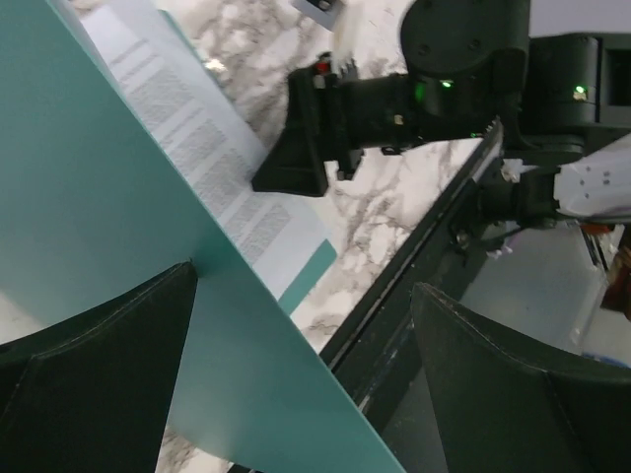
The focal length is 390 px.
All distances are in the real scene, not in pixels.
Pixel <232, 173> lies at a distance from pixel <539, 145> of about 265 mm.
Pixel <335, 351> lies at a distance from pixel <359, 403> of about 83 mm.
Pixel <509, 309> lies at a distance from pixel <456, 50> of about 625 mm.
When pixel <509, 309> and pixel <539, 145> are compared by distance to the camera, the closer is pixel <539, 145>.
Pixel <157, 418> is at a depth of 115 mm.
